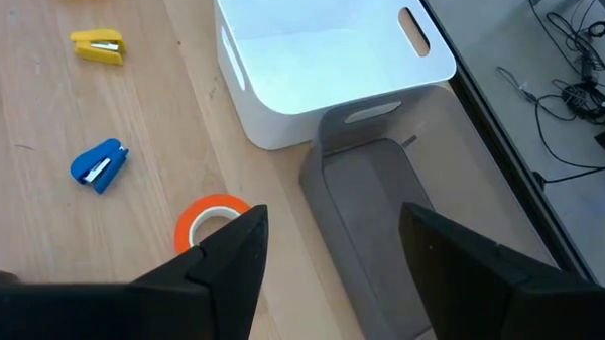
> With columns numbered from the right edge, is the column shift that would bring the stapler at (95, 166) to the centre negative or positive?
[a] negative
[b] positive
a
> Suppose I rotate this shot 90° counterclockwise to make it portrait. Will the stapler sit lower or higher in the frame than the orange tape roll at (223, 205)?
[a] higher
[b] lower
b
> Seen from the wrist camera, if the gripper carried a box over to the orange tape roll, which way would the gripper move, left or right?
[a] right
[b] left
b
